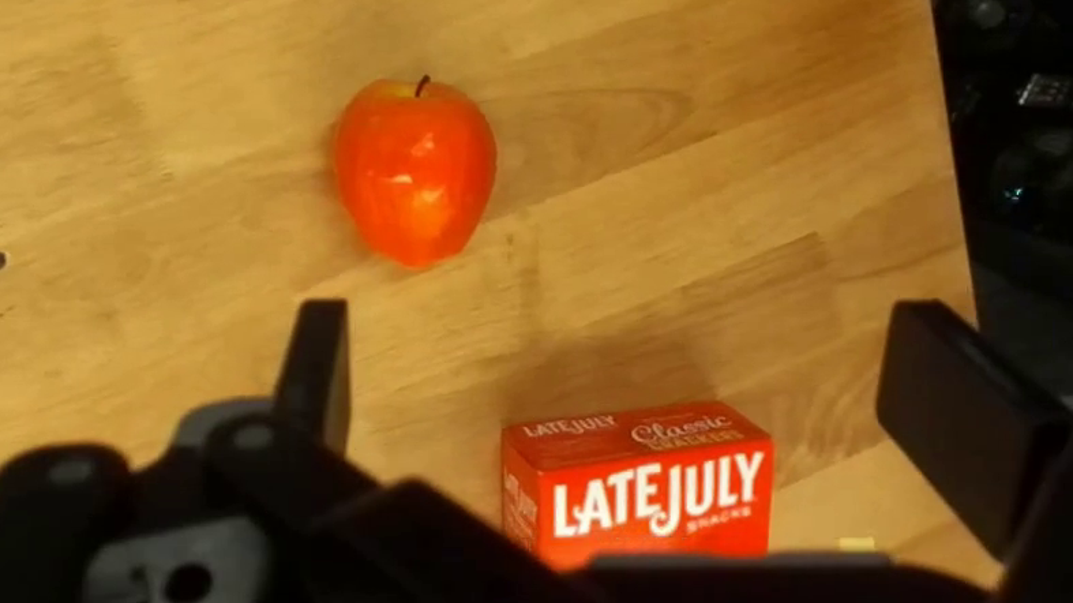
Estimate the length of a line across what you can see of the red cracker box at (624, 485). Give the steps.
Physical span ≈ 14.4 cm
Opposite edges: (503, 494), (772, 475)
Span in the image = √((772 − 503)² + (494 − 475)²) = 270 px
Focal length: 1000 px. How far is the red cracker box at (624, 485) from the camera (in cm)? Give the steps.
Distance = focal length × physical span / span in the image = 1000 × 14.4 / 270 = 53.3 cm
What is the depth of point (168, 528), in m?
0.108
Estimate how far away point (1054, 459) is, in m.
0.123
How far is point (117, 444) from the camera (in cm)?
49.8
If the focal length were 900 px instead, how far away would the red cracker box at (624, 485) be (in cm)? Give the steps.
Distance = focal length × physical span / span in the image = 900 × 14.4 / 270 = 48.0 cm
